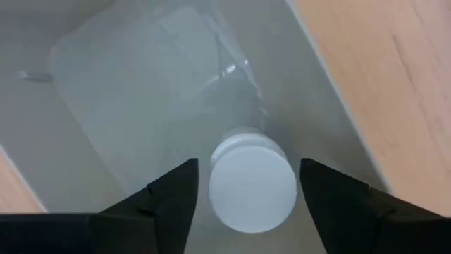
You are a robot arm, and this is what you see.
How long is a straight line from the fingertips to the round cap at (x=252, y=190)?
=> Looks like 22 millimeters.
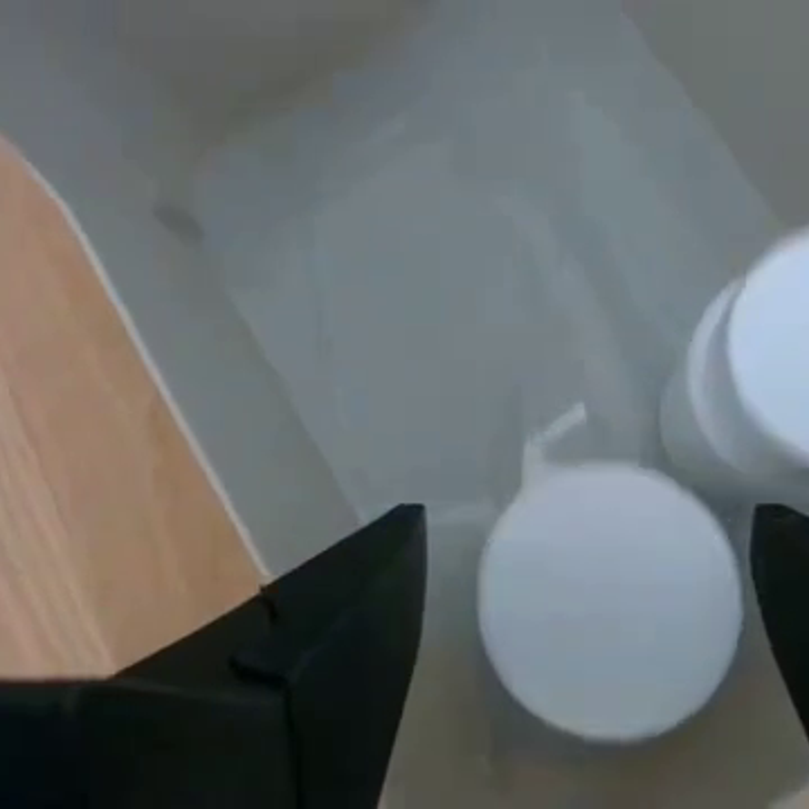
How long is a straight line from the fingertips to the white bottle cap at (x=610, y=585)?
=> Looks like 15 millimeters.
